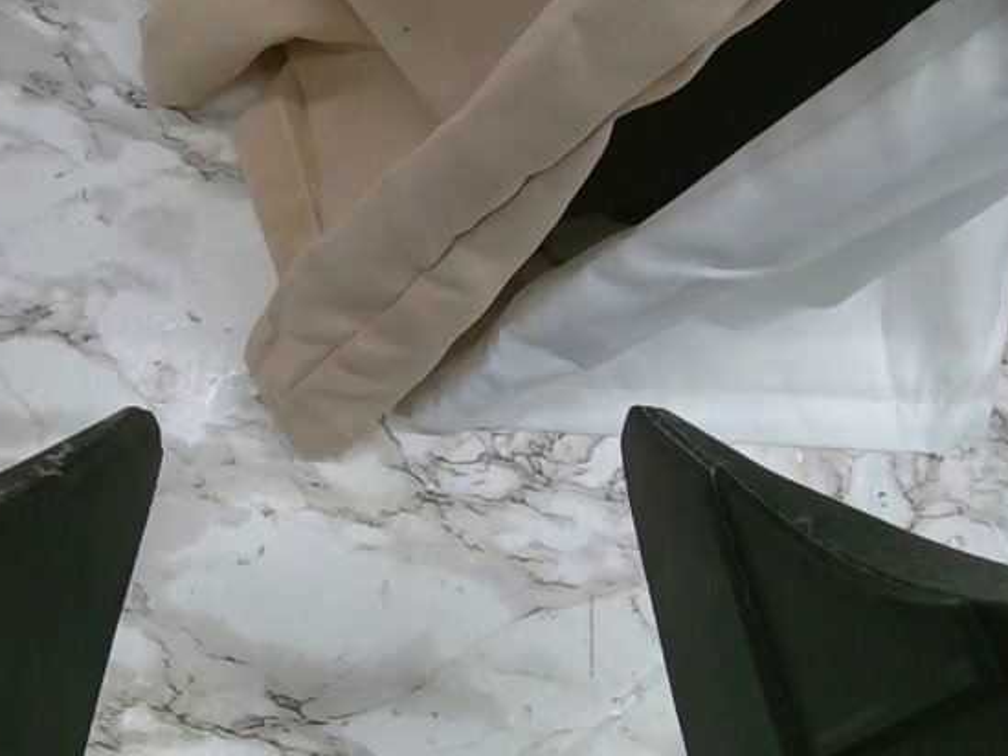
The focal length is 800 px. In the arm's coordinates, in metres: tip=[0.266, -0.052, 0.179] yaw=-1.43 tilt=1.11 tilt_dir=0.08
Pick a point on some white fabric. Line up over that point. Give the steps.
White fabric: at (790, 314)
Spot straight below the gripper: (359, 472)
Error right in the picture ≈ 0.185 m
Error up in the picture ≈ 0.067 m
Picture right, in the arm's axes = (cos(yaw), sin(yaw)) = (cos(-1.43), sin(-1.43)) = (0.140, -0.990)
Picture up, in the arm's axes = (-sin(yaw), cos(yaw)) = (0.990, 0.140)
Move = error right · picture right + error up · picture up = 0.185 · (0.140, -0.990) + 0.067 · (0.990, 0.140) = (0.092, -0.174) m
New position = tip + move = (0.266, -0.052) + (0.092, -0.174) = (0.358, -0.226) m
Length of the move = √(0.092² + (-0.174)²) = 0.197 m
Lined up before the move (within 0.02 m)? 0.197 ≥ 0.02, so no
